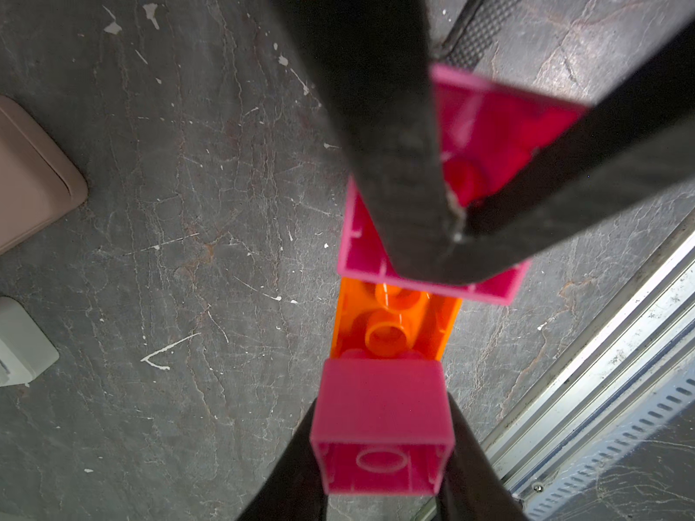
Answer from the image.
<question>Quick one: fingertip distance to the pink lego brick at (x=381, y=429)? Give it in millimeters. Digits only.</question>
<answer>35</answer>
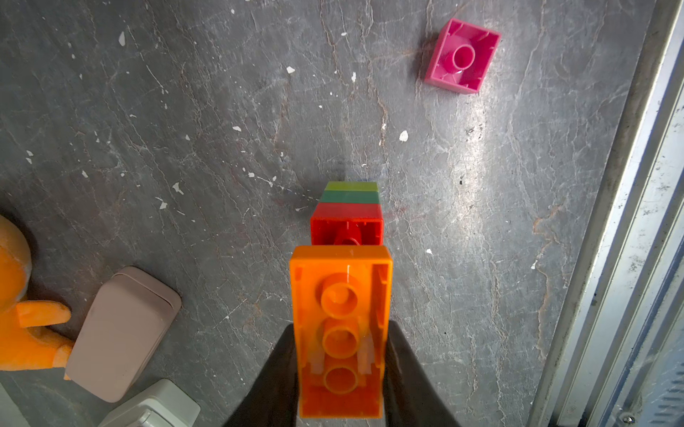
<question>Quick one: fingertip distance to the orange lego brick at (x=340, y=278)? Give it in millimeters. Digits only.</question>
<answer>34</answer>
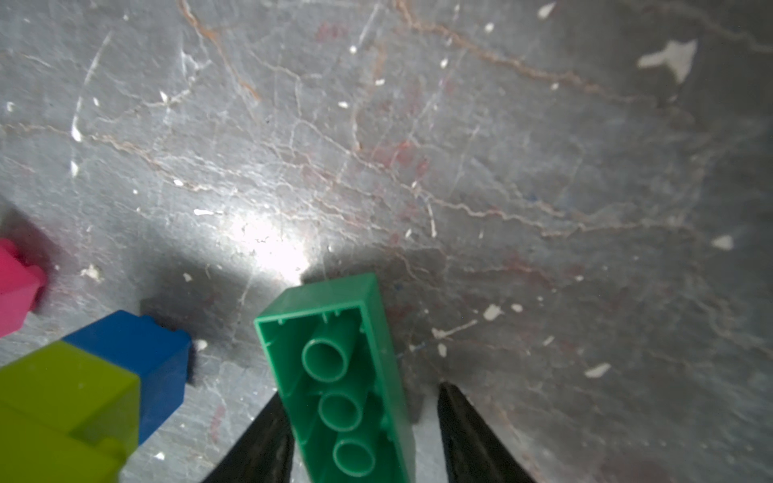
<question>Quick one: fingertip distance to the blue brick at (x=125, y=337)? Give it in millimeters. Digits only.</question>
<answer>92</answer>
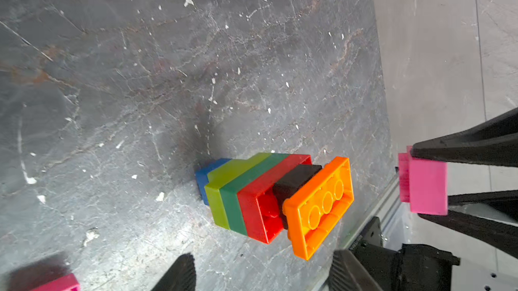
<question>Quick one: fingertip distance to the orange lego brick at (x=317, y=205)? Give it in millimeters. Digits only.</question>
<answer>62</answer>
